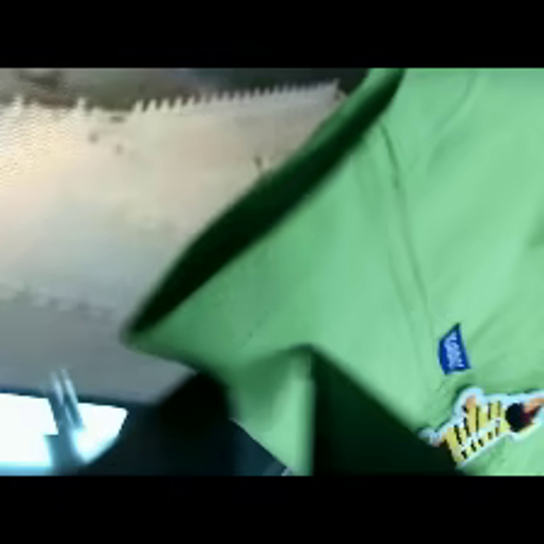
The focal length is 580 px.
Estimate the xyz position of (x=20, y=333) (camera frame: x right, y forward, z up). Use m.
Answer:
(-0.053, 0.132, -0.012)

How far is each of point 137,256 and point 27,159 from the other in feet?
0.108

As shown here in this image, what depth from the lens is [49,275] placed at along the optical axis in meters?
0.130

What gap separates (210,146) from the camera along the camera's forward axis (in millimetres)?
134

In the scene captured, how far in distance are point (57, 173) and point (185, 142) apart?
29 mm

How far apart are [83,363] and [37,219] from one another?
0.039 metres

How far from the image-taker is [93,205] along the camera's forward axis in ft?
0.418

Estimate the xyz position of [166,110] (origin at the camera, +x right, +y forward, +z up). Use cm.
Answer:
(-1.9, 12.6, 3.7)

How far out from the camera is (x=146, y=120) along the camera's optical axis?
0.124 metres

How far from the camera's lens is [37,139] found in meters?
0.116

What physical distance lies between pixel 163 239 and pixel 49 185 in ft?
0.096

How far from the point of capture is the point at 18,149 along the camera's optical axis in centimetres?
11.5

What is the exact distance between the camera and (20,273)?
0.127 meters

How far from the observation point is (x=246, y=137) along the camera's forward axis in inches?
5.41

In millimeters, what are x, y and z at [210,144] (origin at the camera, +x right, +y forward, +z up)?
(-10, 134, 31)

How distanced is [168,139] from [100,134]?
0.015 m

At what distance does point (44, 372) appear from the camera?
0.139 meters

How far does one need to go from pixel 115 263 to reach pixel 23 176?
0.029 metres
